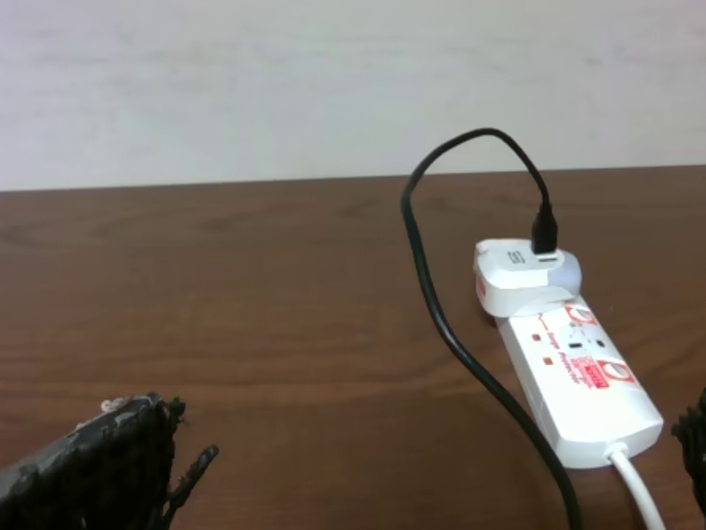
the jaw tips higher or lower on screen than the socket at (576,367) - lower
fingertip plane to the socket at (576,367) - 0.184 m
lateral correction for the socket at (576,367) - right
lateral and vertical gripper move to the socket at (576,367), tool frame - right 0.093 m, then down 0.120 m
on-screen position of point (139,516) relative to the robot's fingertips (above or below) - below
